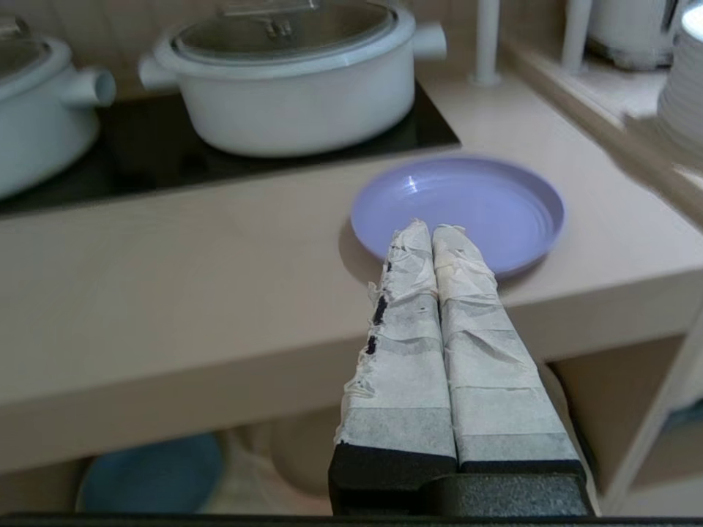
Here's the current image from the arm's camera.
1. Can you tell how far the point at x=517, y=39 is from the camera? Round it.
around 84 cm
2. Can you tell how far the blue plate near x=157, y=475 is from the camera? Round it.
around 75 cm
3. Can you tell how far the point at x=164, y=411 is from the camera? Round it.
around 38 cm
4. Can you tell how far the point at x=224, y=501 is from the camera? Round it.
around 71 cm
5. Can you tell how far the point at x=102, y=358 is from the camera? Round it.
around 37 cm
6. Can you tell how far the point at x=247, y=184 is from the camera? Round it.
around 56 cm
